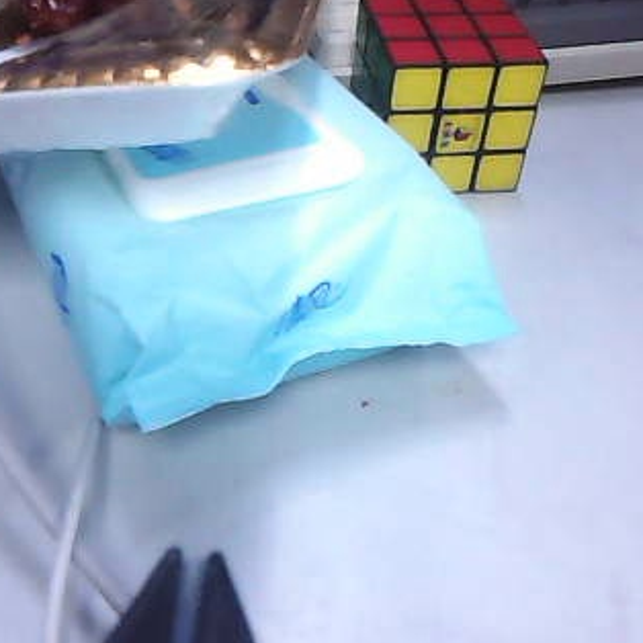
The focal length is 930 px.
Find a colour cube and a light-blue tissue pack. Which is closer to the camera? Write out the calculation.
Colour cube: at (451, 70), depth ≈ 31.7 cm
Light-blue tissue pack: at (191, 316), depth ≈ 24.0 cm
Compare the depths: 24.0 < 31.7
Closer: light-blue tissue pack
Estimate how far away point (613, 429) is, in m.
0.264
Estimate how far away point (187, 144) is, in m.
0.285
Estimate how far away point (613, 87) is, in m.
0.410
